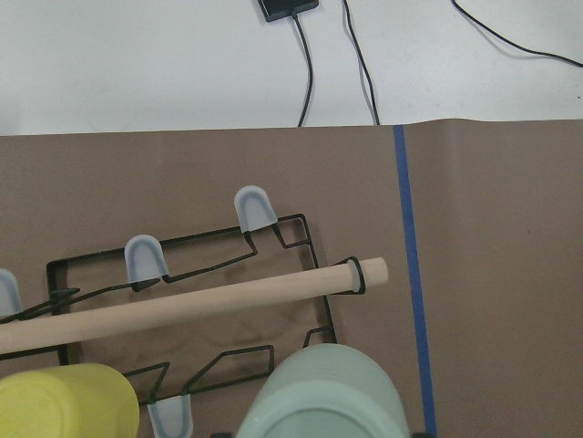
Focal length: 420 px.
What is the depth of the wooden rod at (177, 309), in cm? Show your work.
Actual span ≈ 1.3 cm
Opposite edges: (175, 294), (180, 322)
Span in the image = √((180 − 175)² + (322 − 294)²) = 28 px
Depth = focal length × actual span ÷ span in the image = 420 × 1.3 ÷ 28 = 19.5 cm
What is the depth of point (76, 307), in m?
0.367
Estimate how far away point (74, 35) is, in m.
0.518
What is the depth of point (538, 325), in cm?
39.4
